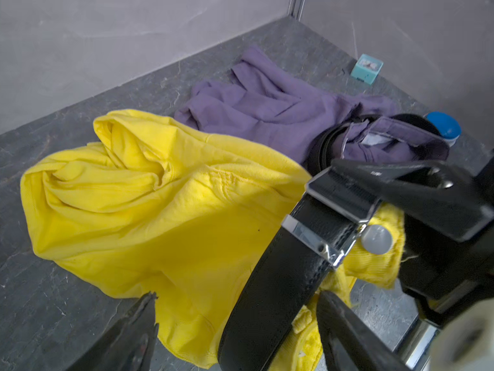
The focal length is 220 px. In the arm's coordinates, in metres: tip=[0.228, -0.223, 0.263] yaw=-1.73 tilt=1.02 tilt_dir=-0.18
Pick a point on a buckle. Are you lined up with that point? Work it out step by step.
Buckle: pixel (340, 200)
Where the gripper would land if it went straight down: (234, 313)
Gap right in the image: about 0.061 m
Gap up in the image: about 0.052 m
Image right, in the arm's axes = (cos(yaw), sin(yaw)) = (cos(-1.73), sin(-1.73)) = (-0.159, -0.987)
Image up, in the arm's axes = (-sin(yaw), cos(yaw)) = (0.987, -0.159)
Move = gap right * image right + gap up * image up = 0.061 * (-0.159, -0.987) + 0.052 * (0.987, -0.159) = (0.042, -0.068) m
Target = tip + move = (0.228, -0.223) + (0.042, -0.068) = (0.270, -0.291) m
Length of the move = sqrt(0.042^2 + (-0.068)^2) = 0.080 m
Lined up (within 0.02 m)? 0.080 >= 0.02, so no
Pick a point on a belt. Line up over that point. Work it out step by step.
Belt: pixel (276, 290)
Where the gripper would land if it went straight down: (234, 313)
Gap right in the image: about 0.024 m
Gap up in the image: about 0.010 m
Image right, in the arm's axes = (cos(yaw), sin(yaw)) = (cos(-1.73), sin(-1.73)) = (-0.159, -0.987)
Image up, in the arm's axes = (-sin(yaw), cos(yaw)) = (0.987, -0.159)
Move = gap right * image right + gap up * image up = 0.024 * (-0.159, -0.987) + 0.010 * (0.987, -0.159) = (0.006, -0.025) m
Target = tip + move = (0.228, -0.223) + (0.006, -0.025) = (0.234, -0.248) m
Length of the move = sqrt(0.006^2 + (-0.025)^2) = 0.026 m
Lined up to begin with (within 0.02 m)? 0.026 >= 0.02, so no
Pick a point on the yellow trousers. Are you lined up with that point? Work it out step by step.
Yellow trousers: pixel (146, 207)
Where the gripper would land if it went straight down: (234, 313)
Gap right in the image: about -0.131 m
Gap up in the image: about 0.136 m
Image right, in the arm's axes = (cos(yaw), sin(yaw)) = (cos(-1.73), sin(-1.73)) = (-0.159, -0.987)
Image up, in the arm's axes = (-sin(yaw), cos(yaw)) = (0.987, -0.159)
Move = gap right * image right + gap up * image up = -0.131 * (-0.159, -0.987) + 0.136 * (0.987, -0.159) = (0.155, 0.108) m
Target = tip + move = (0.228, -0.223) + (0.155, 0.108) = (0.383, -0.115) m
Length of the move = sqrt(0.155^2 + 0.108^2) = 0.189 m
Lined up (within 0.02 m)? 0.189 >= 0.02, so no
